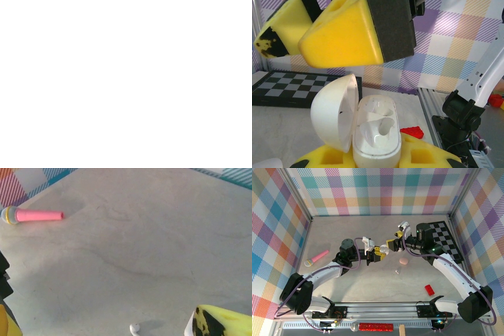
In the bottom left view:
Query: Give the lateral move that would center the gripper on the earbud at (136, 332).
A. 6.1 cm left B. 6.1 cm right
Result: B
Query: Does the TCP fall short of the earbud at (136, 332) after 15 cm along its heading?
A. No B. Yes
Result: B
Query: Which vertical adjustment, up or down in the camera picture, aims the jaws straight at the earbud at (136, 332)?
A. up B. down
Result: B
